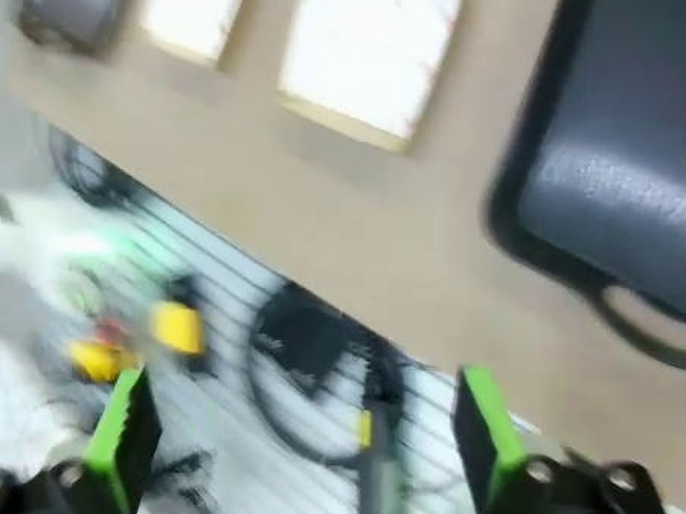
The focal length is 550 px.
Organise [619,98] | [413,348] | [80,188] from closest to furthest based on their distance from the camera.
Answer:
[619,98] < [413,348] < [80,188]

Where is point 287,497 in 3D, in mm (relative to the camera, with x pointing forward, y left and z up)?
(685, 69, -320)

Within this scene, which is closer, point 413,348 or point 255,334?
point 413,348

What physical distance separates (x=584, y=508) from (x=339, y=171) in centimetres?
38.5

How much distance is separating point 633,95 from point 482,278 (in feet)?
0.558

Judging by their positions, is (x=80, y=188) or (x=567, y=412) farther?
(x=80, y=188)

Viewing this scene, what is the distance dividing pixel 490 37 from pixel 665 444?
0.320 metres

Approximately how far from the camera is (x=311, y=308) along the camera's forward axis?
62.6 cm

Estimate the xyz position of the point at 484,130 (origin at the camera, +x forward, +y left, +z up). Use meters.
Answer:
(0.389, -0.104, 0.091)

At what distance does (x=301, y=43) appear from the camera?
46.2 centimetres

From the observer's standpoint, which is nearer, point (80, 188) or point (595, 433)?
point (595, 433)

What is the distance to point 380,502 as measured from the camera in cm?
56.8

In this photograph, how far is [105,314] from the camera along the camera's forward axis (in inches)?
32.08

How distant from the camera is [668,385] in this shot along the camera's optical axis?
330mm

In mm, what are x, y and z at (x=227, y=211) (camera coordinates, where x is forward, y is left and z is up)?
(519, 110, 43)

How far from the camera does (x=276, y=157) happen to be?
48.6 centimetres

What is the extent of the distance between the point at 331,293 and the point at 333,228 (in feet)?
0.181

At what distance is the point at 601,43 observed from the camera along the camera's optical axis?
0.338m

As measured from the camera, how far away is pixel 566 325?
1.199 ft

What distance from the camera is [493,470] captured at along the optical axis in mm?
104

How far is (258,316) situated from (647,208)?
474 mm

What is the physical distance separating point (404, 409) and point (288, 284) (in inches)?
7.68

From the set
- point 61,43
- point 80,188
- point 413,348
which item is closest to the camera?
point 413,348
